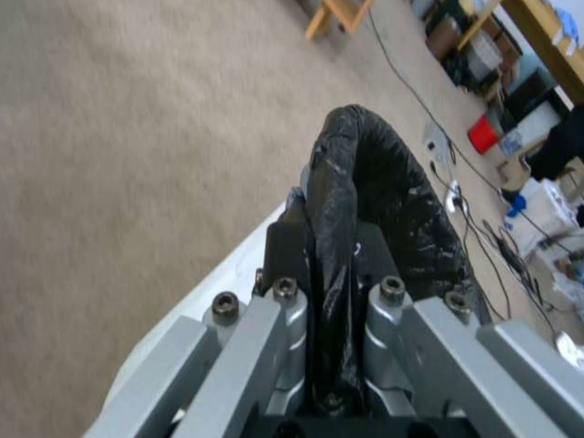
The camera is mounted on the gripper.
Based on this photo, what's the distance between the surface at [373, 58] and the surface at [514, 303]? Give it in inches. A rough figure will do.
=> 49
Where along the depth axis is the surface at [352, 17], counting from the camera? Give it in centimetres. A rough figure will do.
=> 128
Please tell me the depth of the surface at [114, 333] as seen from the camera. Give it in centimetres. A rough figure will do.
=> 46
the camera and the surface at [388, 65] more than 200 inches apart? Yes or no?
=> no
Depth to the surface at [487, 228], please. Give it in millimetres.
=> 1689
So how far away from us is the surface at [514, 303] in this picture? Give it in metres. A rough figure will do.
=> 1.44
